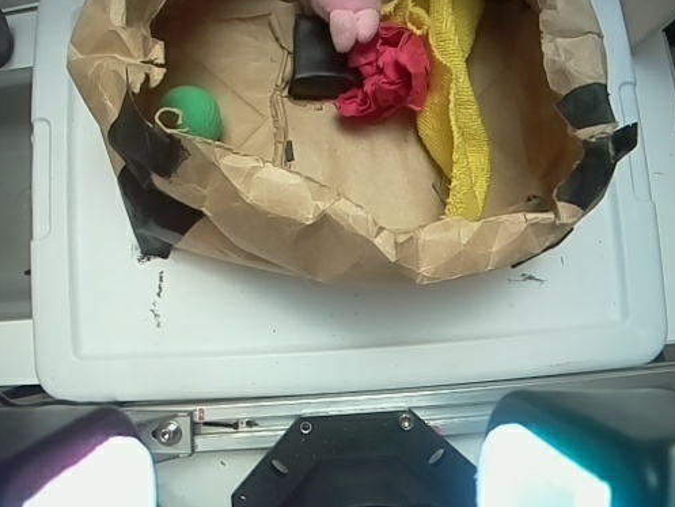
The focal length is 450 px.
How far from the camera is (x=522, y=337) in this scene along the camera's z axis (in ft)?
0.97

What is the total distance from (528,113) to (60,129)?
31.7 cm

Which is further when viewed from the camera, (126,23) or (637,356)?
(637,356)

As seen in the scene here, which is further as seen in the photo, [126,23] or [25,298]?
[25,298]

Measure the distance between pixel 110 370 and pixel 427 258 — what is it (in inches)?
8.51

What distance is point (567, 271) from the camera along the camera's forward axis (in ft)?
1.00

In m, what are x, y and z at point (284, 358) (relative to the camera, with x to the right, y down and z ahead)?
(-0.034, 0.067, 0.285)

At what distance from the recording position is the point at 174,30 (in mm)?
307

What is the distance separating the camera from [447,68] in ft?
0.88

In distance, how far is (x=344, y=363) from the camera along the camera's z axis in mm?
286

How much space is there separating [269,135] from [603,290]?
246mm

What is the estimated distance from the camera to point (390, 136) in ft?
1.01

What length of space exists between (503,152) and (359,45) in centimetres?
11.6

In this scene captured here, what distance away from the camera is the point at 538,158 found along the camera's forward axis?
29.3 cm

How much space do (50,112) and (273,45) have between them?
6.43 inches

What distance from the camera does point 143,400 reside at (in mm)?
280

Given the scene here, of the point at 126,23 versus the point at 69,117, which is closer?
the point at 126,23

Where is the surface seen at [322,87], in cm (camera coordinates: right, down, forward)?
(-0.9, -10.8, 29.6)

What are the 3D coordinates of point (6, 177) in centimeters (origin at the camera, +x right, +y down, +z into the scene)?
(-24.3, -5.7, 30.5)

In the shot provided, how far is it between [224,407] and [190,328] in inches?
2.19

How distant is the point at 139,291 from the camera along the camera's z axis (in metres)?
0.28
